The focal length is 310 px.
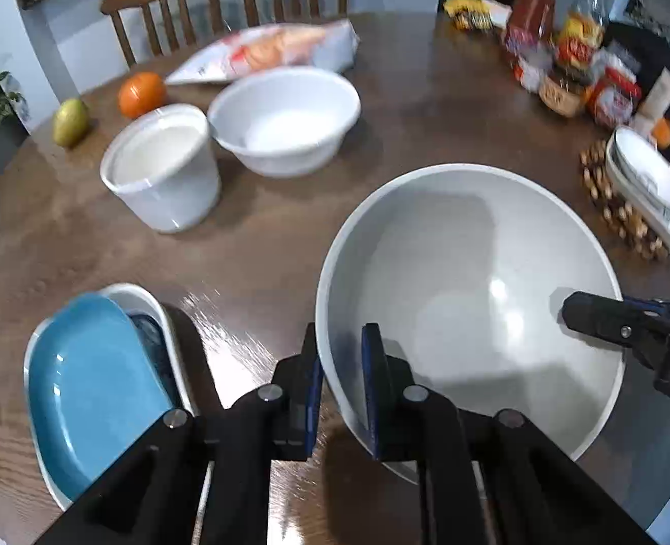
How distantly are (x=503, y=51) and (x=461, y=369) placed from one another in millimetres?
473

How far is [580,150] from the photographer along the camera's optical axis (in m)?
0.264

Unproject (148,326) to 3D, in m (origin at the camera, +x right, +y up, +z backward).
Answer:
(-0.117, -0.035, -0.168)

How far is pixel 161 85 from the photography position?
10.64 inches

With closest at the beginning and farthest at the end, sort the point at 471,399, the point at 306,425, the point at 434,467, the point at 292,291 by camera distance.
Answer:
the point at 434,467
the point at 306,425
the point at 471,399
the point at 292,291

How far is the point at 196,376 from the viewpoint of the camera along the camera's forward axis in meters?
0.171

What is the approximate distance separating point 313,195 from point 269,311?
9.4cm

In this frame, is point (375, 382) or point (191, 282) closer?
point (375, 382)

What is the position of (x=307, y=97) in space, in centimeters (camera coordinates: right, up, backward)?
(-2.5, 15.2, -24.3)

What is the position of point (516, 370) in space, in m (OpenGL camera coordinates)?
(0.095, -0.053, -0.139)

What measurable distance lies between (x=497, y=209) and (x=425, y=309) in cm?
6.5

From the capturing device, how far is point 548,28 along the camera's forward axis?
263 mm

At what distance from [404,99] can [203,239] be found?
0.799 feet

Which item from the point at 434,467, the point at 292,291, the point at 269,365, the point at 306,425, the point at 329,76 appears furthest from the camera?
the point at 329,76

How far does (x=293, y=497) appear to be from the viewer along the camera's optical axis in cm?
13.9

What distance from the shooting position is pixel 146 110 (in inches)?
10.66

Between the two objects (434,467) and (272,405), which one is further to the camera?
(272,405)

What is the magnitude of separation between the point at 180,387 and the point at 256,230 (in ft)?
0.393

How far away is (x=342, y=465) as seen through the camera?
148 mm

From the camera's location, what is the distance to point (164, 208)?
186mm

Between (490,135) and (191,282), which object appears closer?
(191,282)

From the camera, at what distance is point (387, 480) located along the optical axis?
0.143 m
